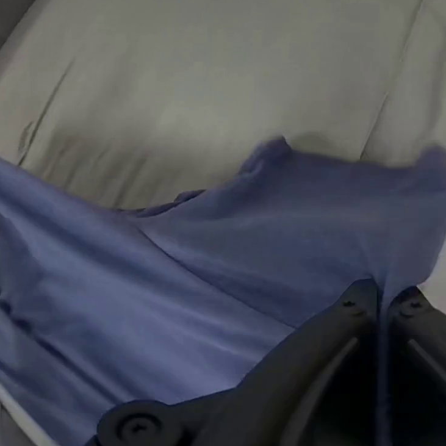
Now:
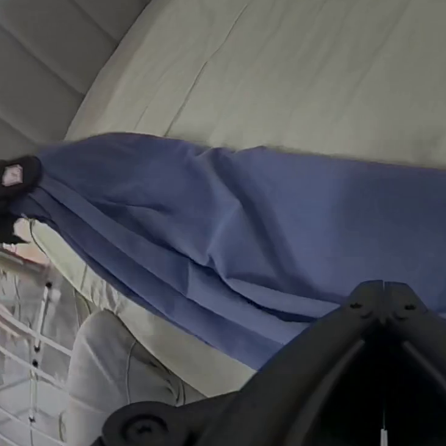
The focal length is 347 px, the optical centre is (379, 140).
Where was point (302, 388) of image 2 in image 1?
on the gripper
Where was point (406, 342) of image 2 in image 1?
on the gripper
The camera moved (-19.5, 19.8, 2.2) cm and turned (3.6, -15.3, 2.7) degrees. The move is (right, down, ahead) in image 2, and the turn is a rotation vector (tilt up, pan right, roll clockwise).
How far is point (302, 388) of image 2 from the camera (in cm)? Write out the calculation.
Same point in image 1: it moves with the camera, so can't triangulate
Estimated depth ~ 5.5 cm
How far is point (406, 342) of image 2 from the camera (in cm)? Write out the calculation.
Same point in image 1: it moves with the camera, so can't triangulate
Estimated depth ~ 7.2 cm
